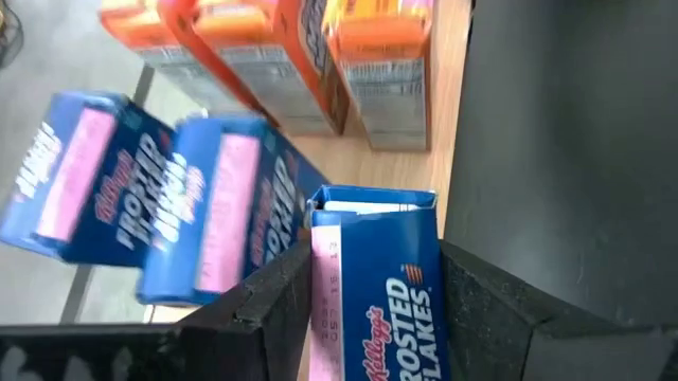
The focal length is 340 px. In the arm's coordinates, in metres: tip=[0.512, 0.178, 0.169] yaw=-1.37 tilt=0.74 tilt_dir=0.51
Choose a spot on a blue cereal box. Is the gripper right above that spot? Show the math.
Blue cereal box: pixel (377, 315)
Spot straight below the gripper: (373, 253)
Offset right in the picture ≈ 0.003 m
Offset up in the picture ≈ -0.019 m
Picture right, in the arm's axes = (cos(yaw), sin(yaw)) = (cos(-1.37), sin(-1.37)) = (0.199, -0.980)
Picture up, in the arm's axes = (-sin(yaw), cos(yaw)) = (0.980, 0.199)
Move = offset right · picture right + offset up · picture up = 0.003 · (0.199, -0.980) + (-0.019) · (0.980, 0.199) = (-0.018, -0.007) m
Target = tip + move = (0.512, 0.178) + (-0.018, -0.007) = (0.494, 0.171) m
Distance to move = √((-0.018)² + (-0.007)²) = 0.019 m
Lined up (within 0.02 m)? 0.019 < 0.02, so yes
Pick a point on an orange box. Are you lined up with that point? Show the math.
Orange box: pixel (375, 30)
Spot straight below the gripper: (373, 253)
Offset right in the picture ≈ 0.004 m
Offset up in the picture ≈ 0.081 m
Picture right, in the arm's axes = (cos(yaw), sin(yaw)) = (cos(-1.37), sin(-1.37)) = (0.199, -0.980)
Picture up, in the arm's axes = (-sin(yaw), cos(yaw)) = (0.980, 0.199)
Move = offset right · picture right + offset up · picture up = 0.004 · (0.199, -0.980) + 0.081 · (0.980, 0.199) = (0.080, 0.012) m
Target = tip + move = (0.512, 0.178) + (0.080, 0.012) = (0.592, 0.190) m
Distance to move = √(0.080² + 0.012²) = 0.081 m
Lined up (within 0.02 m)? 0.081 ≥ 0.02, so no
